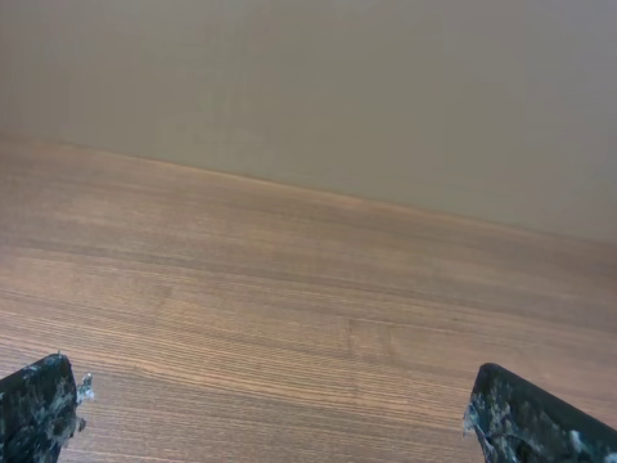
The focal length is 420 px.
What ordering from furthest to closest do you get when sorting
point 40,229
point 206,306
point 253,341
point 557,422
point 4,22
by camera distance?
1. point 4,22
2. point 40,229
3. point 206,306
4. point 253,341
5. point 557,422

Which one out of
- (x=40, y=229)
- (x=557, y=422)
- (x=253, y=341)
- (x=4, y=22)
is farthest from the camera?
(x=4, y=22)

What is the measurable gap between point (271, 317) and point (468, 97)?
410 mm

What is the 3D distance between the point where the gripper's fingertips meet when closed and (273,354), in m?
0.243

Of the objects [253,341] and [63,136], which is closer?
[253,341]

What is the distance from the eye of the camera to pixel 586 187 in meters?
0.639

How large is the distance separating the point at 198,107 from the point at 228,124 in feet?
0.152

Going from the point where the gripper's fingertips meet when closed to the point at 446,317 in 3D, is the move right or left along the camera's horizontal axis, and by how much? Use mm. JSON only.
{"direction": "right", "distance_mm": 144}

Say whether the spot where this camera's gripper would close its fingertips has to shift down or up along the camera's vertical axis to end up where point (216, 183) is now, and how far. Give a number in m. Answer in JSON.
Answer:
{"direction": "up", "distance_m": 0.102}

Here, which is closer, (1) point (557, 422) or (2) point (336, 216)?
(1) point (557, 422)

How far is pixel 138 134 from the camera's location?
1.928ft

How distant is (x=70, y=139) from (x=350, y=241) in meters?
0.433

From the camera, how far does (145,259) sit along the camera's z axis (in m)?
0.396

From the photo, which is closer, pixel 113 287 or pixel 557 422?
pixel 557 422

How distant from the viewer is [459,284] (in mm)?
483

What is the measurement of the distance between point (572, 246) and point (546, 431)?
2.224 feet

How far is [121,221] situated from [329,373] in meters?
0.278

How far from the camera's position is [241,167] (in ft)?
2.021

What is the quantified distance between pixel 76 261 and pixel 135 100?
0.945 feet

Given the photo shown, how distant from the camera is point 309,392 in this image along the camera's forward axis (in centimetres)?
30.5

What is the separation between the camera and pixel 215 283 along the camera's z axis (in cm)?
38.9

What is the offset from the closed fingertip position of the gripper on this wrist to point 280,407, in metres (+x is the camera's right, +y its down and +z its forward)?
(-0.012, 0.088, 0.193)

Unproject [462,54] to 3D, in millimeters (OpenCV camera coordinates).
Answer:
(195, -226, 546)

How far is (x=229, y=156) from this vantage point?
1.990ft

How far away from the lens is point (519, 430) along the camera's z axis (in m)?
0.081

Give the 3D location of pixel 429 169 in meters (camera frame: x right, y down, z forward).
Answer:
(0.176, -0.091, 0.622)

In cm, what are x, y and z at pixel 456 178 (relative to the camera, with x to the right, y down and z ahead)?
(21.7, -7.9, 62.9)
